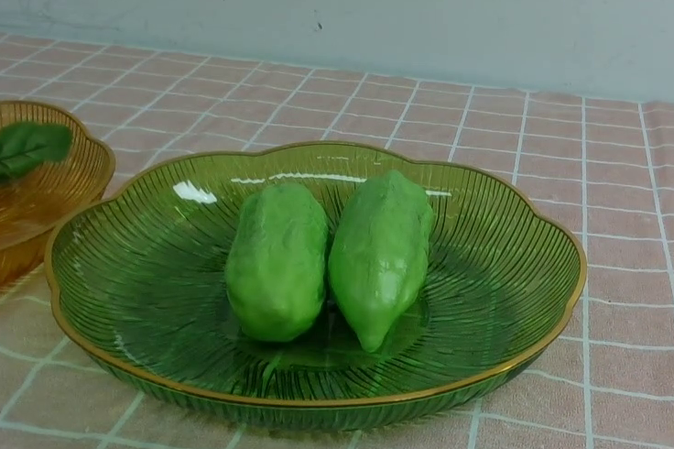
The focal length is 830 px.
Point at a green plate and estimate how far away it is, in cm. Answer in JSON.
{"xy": [136, 252], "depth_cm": 42.2}
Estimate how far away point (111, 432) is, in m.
0.342
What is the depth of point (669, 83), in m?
0.713
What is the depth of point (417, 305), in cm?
42.4
